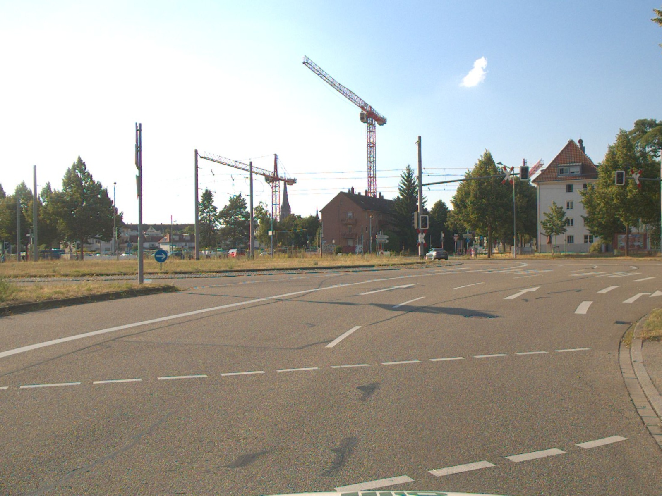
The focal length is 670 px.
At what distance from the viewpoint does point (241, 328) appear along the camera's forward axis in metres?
12.3

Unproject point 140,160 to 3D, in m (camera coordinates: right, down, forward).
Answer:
(-6.08, -2.65, 21.59)

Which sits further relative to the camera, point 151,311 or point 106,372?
point 151,311

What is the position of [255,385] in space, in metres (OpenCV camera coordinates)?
(-0.83, 1.44, 7.39)

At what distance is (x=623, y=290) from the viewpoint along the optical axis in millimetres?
20036

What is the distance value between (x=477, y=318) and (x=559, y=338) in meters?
3.12

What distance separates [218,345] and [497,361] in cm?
415

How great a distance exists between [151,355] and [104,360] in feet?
1.97

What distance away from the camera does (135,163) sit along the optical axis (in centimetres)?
2018

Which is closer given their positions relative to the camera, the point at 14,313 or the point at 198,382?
the point at 198,382

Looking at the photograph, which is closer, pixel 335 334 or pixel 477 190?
pixel 335 334

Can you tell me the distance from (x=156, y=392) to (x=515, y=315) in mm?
9074

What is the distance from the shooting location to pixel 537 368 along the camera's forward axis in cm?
821

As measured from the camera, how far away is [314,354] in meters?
9.34

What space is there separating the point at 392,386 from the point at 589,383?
7.32ft

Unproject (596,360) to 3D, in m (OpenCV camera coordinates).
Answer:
(3.52, 1.43, 8.76)

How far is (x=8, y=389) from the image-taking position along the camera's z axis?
714 cm

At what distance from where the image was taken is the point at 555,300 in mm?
17354

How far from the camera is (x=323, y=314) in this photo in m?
14.6

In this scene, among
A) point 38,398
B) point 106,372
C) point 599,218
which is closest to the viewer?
point 38,398

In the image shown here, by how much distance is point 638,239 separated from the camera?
72022 mm

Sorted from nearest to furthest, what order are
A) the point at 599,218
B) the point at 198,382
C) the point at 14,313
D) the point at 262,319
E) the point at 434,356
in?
the point at 198,382 → the point at 434,356 → the point at 262,319 → the point at 14,313 → the point at 599,218

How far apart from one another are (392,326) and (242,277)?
55.3 feet
